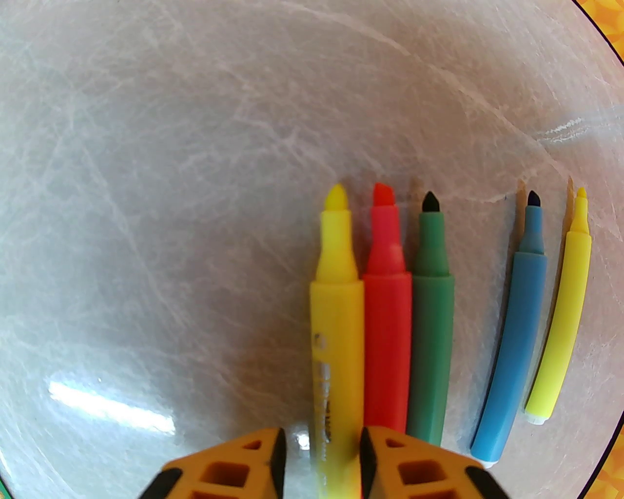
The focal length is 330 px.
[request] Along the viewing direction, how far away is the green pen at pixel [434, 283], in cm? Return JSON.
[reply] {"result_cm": 9.4}
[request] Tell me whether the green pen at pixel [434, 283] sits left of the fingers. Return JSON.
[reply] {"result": false}
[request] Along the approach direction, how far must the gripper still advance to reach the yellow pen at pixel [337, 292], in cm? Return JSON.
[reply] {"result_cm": 1.3}
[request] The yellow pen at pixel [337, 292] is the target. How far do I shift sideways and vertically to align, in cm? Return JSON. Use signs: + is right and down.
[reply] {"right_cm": 0.4, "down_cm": -4.1}
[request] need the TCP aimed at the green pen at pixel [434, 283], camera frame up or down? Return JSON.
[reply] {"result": "up"}
